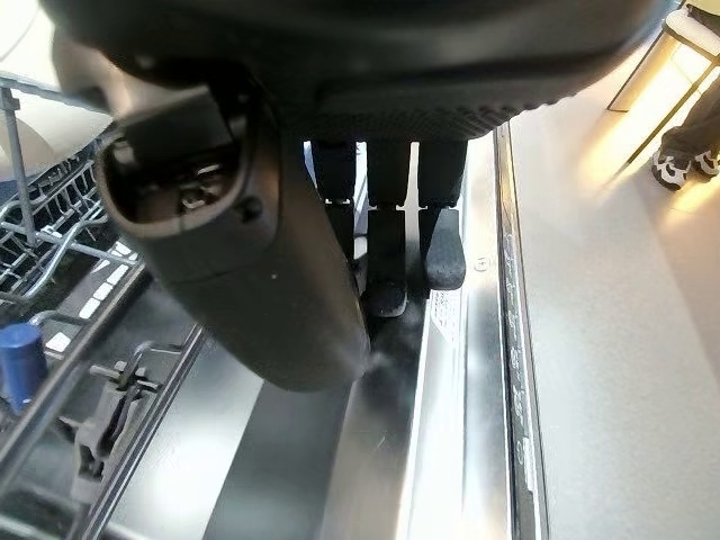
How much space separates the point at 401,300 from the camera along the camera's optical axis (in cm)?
12.2

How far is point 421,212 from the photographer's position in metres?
0.134

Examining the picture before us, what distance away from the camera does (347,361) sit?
8.4 cm

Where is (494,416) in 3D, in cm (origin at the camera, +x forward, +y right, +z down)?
(13.5, 5.4, 5.4)

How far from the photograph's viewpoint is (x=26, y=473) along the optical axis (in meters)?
0.153

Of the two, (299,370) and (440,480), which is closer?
(299,370)

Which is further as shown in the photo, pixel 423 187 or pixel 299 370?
pixel 423 187

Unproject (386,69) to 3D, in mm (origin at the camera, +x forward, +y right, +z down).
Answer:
(49, 4, -30)

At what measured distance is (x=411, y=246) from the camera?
14.2 cm

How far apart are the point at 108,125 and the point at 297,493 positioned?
0.315m

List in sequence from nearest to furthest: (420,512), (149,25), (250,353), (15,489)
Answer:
(149,25)
(250,353)
(420,512)
(15,489)

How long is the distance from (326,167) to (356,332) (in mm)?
66

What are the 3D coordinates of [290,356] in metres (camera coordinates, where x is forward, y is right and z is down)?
(0.070, -0.014, 0.016)

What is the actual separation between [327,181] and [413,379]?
0.272 feet

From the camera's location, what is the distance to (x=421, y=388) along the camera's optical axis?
0.132m

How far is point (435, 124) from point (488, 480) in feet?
0.360

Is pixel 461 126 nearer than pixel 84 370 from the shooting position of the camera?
Yes

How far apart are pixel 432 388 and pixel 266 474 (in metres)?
0.068

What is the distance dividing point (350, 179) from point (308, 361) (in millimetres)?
79

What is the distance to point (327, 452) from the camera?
120 millimetres

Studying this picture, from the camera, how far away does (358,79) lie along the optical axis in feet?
0.165

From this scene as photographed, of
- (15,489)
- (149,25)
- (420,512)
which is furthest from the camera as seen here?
(15,489)

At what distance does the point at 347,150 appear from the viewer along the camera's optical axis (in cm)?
12.0
